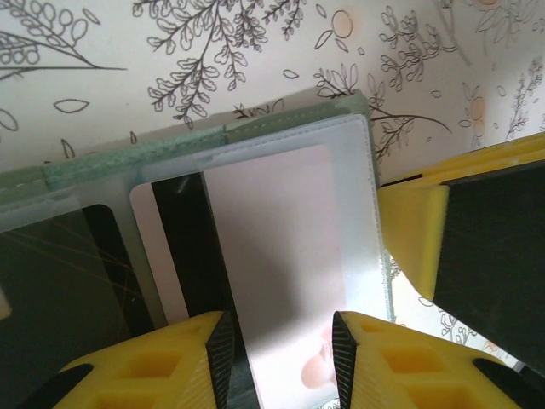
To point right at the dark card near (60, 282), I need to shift 47 millimeters left and 27 millimeters up.
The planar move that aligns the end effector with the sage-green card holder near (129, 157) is 37 millimeters left and 47 millimeters up.
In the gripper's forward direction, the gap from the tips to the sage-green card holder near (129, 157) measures 8 millimeters.
